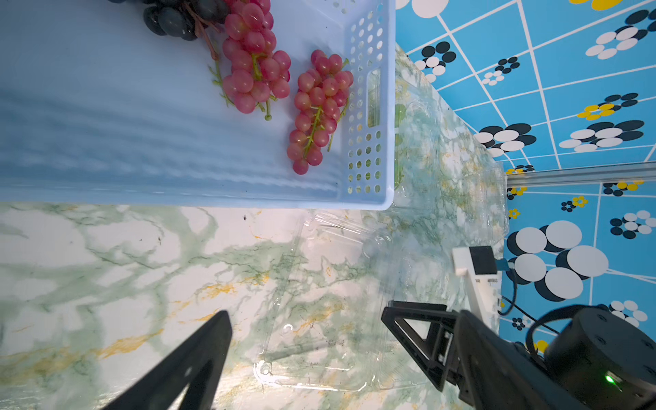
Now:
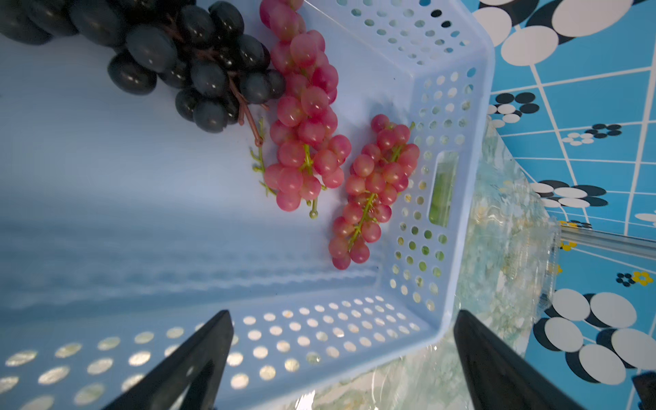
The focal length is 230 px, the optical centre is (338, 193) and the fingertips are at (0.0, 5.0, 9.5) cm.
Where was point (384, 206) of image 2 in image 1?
[330, 119]
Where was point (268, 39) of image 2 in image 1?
out of view
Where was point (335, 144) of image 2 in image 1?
[277, 56]
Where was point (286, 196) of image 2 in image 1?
[241, 96]
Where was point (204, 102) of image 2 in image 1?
[165, 7]
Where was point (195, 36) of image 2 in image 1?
out of view
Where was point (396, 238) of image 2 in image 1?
[347, 154]
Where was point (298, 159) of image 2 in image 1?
[247, 63]
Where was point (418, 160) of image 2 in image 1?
[353, 82]
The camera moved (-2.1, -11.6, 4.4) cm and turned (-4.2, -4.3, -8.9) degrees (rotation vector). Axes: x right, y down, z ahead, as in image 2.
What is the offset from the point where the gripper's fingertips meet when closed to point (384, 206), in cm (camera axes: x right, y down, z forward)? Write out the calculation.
Same point in image 1: (330, 119)
Lens distortion: small
With the camera's turn undone = (330, 119) rotated by (4.2, 4.3, 8.9) degrees = (360, 101)
Disparity in y = 101 - 206 = -105 px
Pixels from centre = 101 - 193 = -92 px
Depth = (focal length · move down - pixels from centre · move ahead) / disparity = (230 · (-11.6) - (-92) · 4.4) / (-105) = (-2668 - (-404.8)) / (-105) = -2263.2 / (-105) = 21.6 cm
Right of the camera = (x - centre x) · depth / focal length = (384 - 338) · 21.6 / 230 = 4.3 cm
Down from the camera = (y - centre y) · depth / focal length = (206 - 193) · 21.6 / 230 = 1.2 cm
From the fingertips = (right, down, depth) - fingertips = (4.3, 1.2, 21.6) - (0.0, 5.0, 9.5) = (4.3, -3.8, 12.1) cm
If I closed now, would that point be between the fingertips? no
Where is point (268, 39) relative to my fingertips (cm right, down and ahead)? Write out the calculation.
Same point in image 1: out of view, so can't triangulate
Depth by eye ≈ 17.6 cm
Right of the camera ≈ -5.5 cm
Down from the camera ≈ -11.0 cm
From the fingertips = (right, down, depth) - fingertips = (-5.5, -11.0, 17.6) - (0.0, 5.0, 9.5) = (-5.5, -16.0, 8.1) cm
If I closed now, would that point be between the fingertips? no
